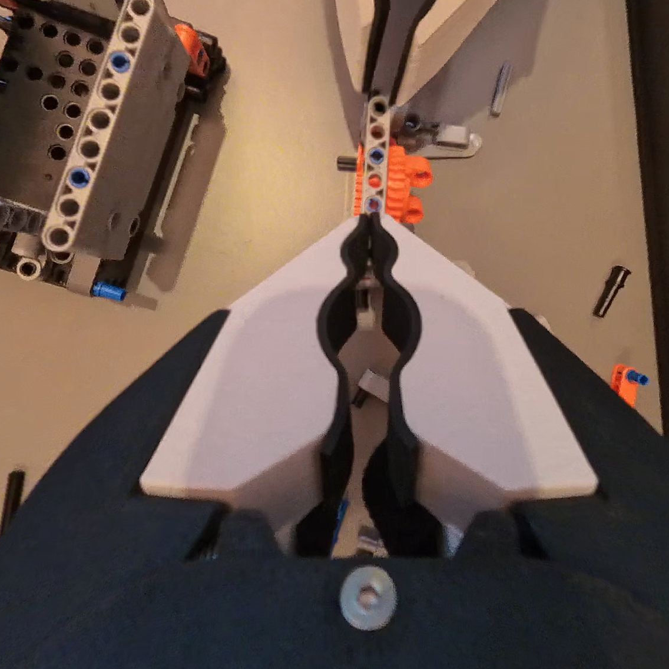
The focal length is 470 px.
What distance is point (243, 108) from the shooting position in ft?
0.623

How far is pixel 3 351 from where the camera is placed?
0.200 meters

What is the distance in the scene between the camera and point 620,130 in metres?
0.196

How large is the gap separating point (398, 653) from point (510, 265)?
0.180 meters

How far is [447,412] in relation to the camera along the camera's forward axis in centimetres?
7.5

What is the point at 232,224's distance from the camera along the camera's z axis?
0.644ft

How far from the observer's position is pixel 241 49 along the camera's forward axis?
186 mm

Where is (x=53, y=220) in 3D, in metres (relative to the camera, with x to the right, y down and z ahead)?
(-0.071, -0.030, 0.125)

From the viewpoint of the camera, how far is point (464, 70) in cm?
19.0

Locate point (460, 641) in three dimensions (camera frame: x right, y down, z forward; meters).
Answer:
(0.013, 0.029, 0.050)

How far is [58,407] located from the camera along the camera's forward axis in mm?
204

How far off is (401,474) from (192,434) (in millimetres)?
32

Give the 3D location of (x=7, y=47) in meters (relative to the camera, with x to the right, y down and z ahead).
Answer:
(-0.112, -0.100, 0.162)

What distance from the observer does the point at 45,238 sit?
125 mm
